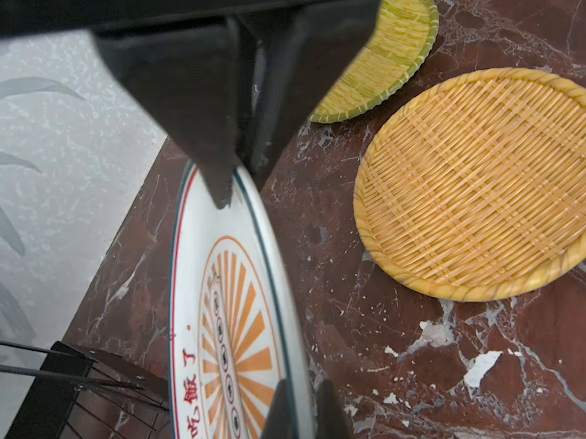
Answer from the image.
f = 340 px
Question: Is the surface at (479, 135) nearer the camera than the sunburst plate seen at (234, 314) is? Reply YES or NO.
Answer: NO

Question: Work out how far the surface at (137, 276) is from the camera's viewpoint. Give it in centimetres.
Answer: 49.0 cm

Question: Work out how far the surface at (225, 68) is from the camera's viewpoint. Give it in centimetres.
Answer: 6.0 cm

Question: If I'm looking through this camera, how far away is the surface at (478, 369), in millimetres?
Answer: 211 mm

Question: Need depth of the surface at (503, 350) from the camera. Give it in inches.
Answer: 8.2 in

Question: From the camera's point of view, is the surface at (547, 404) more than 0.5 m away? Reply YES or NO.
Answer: NO

